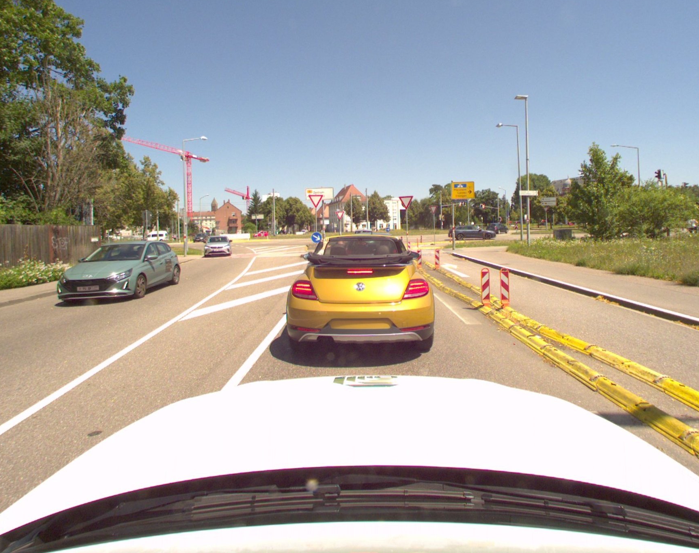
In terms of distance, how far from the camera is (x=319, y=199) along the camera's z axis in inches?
837

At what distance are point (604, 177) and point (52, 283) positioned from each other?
2713 centimetres

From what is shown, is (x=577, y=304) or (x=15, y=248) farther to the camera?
(x=15, y=248)

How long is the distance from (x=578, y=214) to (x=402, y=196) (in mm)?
11011

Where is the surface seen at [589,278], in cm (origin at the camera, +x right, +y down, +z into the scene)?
(624, 2, 1013)

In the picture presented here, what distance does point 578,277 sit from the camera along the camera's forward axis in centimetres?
1031

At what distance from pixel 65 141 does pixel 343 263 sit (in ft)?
58.7

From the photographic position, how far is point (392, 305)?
14.4 feet

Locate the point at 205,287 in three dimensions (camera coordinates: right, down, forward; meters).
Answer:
(-4.16, 0.27, 11.72)

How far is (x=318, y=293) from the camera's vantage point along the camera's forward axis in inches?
180

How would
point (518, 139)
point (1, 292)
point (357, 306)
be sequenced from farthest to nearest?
point (518, 139) → point (1, 292) → point (357, 306)

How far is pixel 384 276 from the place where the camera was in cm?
462

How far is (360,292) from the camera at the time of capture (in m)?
4.48

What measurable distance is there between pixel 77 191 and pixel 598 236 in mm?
27546

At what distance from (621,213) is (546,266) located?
14213 millimetres

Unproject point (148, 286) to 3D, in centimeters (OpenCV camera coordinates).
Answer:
(-531, 21, 1074)

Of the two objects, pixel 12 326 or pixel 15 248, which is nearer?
pixel 12 326

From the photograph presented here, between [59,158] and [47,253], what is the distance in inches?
192

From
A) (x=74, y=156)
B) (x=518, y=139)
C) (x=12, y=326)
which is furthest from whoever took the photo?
(x=518, y=139)

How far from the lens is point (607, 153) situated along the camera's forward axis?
21.7 meters

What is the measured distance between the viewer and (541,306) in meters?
7.47

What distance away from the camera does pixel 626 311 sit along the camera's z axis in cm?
689

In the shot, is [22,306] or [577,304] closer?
[577,304]
